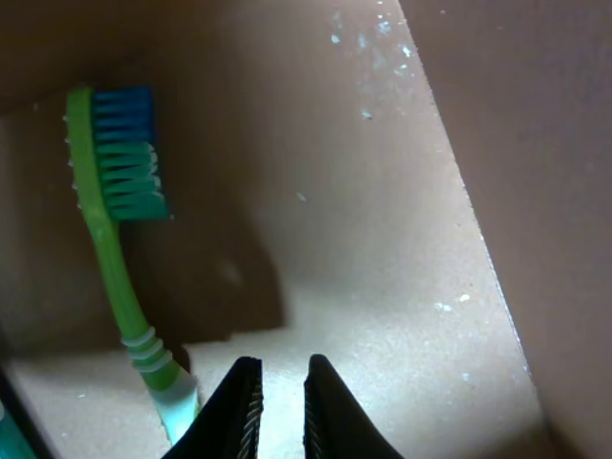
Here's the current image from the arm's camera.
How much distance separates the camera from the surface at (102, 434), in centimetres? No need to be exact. From the lens, the surface at (102, 434) is about 11 centimetres away.
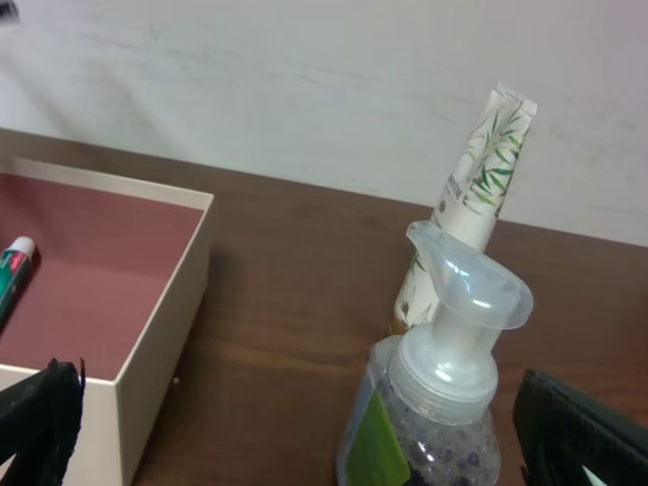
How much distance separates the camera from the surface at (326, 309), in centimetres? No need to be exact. From the lens, the surface at (326, 309) is about 39 centimetres away.
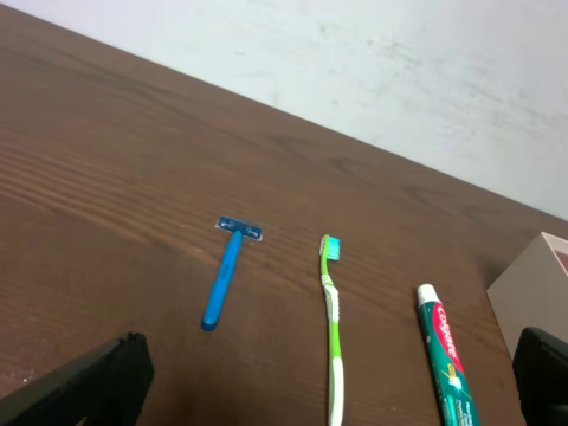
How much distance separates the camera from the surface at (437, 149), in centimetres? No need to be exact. From the lens, the surface at (437, 149) is about 60 centimetres away.
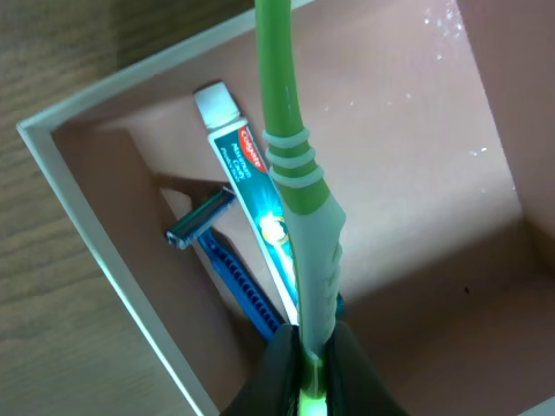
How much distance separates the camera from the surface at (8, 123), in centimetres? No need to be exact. From the lens, the surface at (8, 123) is about 20 centimetres away.
